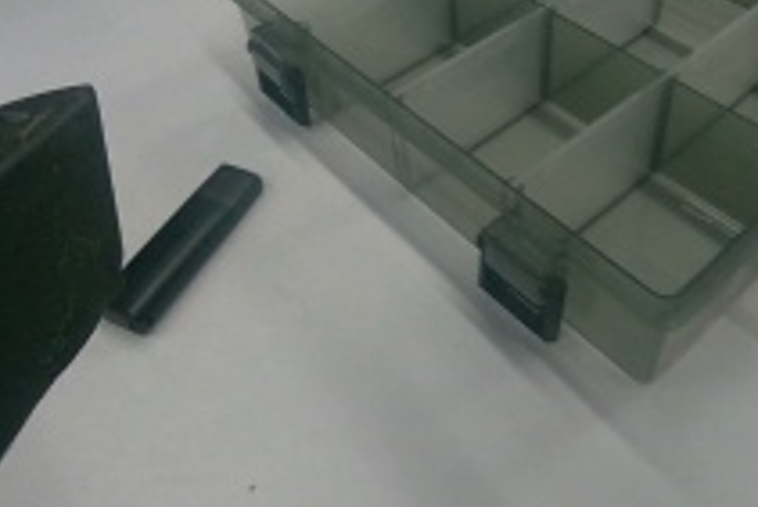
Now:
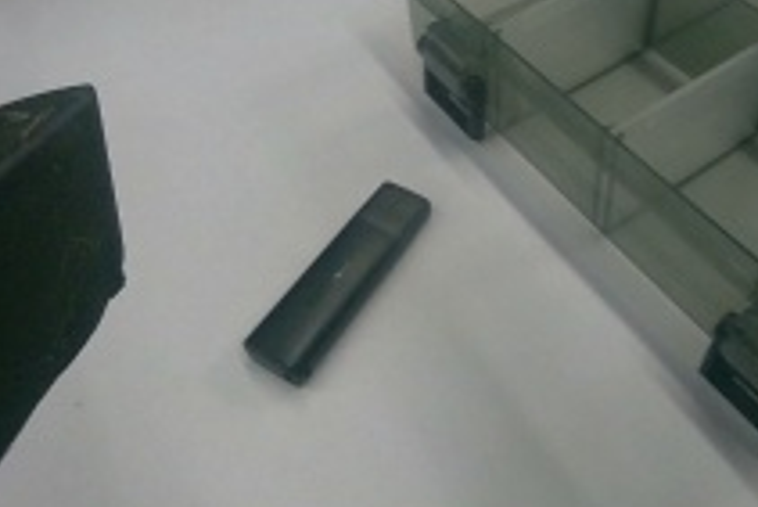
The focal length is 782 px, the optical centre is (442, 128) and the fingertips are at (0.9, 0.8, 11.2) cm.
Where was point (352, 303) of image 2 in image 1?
[190, 263]
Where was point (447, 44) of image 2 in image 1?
[269, 44]
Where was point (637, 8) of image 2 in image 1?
[439, 7]
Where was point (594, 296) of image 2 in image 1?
[399, 239]
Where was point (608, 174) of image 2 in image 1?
[399, 134]
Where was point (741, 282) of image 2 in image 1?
[495, 201]
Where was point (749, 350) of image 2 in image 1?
[502, 253]
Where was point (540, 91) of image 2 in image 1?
[345, 75]
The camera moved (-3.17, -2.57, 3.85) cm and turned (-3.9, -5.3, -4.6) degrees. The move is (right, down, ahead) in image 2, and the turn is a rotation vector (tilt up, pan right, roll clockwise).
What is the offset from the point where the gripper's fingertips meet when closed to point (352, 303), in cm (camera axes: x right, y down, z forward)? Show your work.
Match in image 1: (190, 263)
Lens distortion: small
Without the rotation = (190, 263) rotated by (3.9, 5.3, 4.6) degrees = (262, 189)
Shift in y = 189 − 303 = -114 px
Pixels from centre = 189 − 128 = 61 px
Depth = (focal length × move down − pixels from centre × move ahead) ÷ shift = (782 × (-2.57) − 61 × 3.85) ÷ (-114) = (-2009.74 − 234.85) ÷ (-114) = -2244.59 ÷ (-114) = 19.7 cm
Right of the camera = (x − centre x) × depth ÷ focal length = (352 − 442) × 19.7 ÷ 782 = -2.3 cm
Down from the camera = (y − centre y) × depth ÷ focal length = (303 − 128) × 19.7 ÷ 782 = 4.4 cm
From the fingertips = (right, down, depth) − fingertips = (-2.3, 4.4, 19.7) − (0.9, 0.8, 11.2) = (-3.2, 3.6, 8.5) cm
Between the fingers? no
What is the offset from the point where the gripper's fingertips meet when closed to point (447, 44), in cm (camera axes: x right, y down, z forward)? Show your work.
Match in image 1: (269, 44)
Lens distortion: small
Without the rotation = (269, 44) rotated by (3.9, 5.3, 4.6) degrees = (351, -19)
Shift in x = 351 − 447 = -96 px
Pixels from centre = 351 − 442 = -91 px
Depth = (focal length × move right − pixels from centre × move ahead) ÷ shift = (782 × (-3.17) − (-91) × 3.85) ÷ (-96) = (-2478.94 − (-350.35)) ÷ (-96) = -2128.59 ÷ (-96) = 22.2 cm
Right of the camera = (x − centre x) × depth ÷ focal length = (447 − 442) × 22.2 ÷ 782 = 0.1 cm
Down from the camera = (y − centre y) × depth ÷ focal length = (44 − 128) × 22.2 ÷ 782 = -2.4 cm
From the fingertips = (right, down, depth) − fingertips = (0.1, -2.4, 22.2) − (0.9, 0.8, 11.2) = (-0.8, -3.2, 11.0) cm
Between the fingers? no
